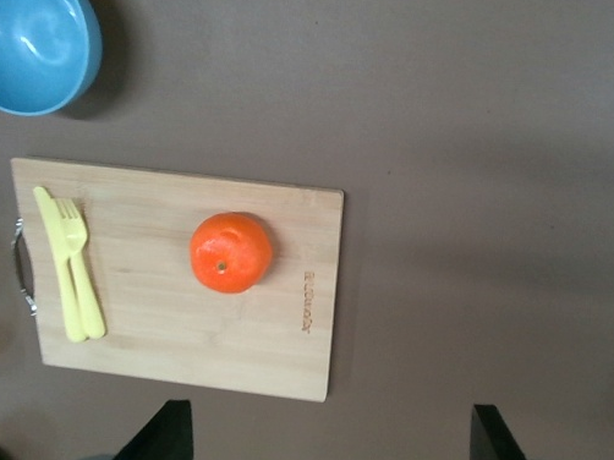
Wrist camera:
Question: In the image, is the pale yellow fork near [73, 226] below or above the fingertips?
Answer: Above.

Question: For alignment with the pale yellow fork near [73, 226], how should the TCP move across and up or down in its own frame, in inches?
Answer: Left 11.0 inches; up 2.3 inches.

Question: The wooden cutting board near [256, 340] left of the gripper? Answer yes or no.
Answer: Yes.

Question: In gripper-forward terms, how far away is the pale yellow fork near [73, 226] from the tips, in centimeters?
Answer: 31.6 centimeters.

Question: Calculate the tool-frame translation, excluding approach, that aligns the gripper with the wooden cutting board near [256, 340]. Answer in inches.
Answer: Left 4.1 inches; down 2.5 inches.

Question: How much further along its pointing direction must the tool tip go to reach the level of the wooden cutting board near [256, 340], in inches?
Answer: 13.5 inches.

